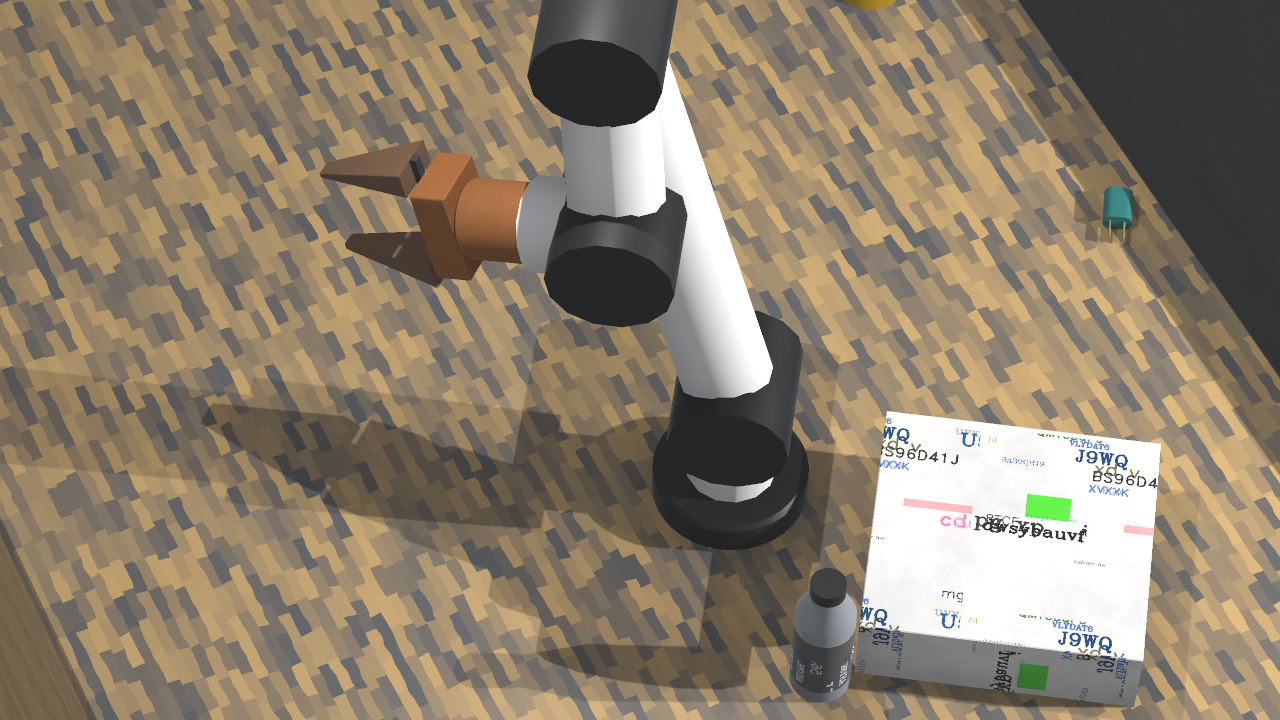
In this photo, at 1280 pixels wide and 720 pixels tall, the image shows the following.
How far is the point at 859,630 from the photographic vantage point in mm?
3709

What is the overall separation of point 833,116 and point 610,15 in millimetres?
790

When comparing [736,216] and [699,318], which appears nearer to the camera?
[699,318]

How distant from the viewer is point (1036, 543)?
375.6cm

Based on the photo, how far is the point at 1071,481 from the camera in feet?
12.447

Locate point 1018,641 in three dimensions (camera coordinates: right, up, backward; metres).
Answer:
(0.309, -0.230, -3.698)

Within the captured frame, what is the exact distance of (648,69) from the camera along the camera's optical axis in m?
3.357

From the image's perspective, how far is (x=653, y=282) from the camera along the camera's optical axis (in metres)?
3.475

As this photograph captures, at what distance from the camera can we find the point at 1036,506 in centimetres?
377.8

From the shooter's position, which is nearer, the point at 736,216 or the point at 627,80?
the point at 627,80

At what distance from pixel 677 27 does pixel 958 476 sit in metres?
0.604

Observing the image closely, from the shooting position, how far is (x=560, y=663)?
3761 mm

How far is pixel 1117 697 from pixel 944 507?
0.699 ft

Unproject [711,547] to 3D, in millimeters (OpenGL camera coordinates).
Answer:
(60, -159, -3828)

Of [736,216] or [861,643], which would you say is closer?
[861,643]

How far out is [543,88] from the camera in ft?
11.126

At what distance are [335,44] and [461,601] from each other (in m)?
0.625

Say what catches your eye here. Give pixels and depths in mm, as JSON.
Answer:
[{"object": "bottle", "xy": [823, 638], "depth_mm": 3665}, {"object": "plug", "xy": [1117, 209], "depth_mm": 4035}]
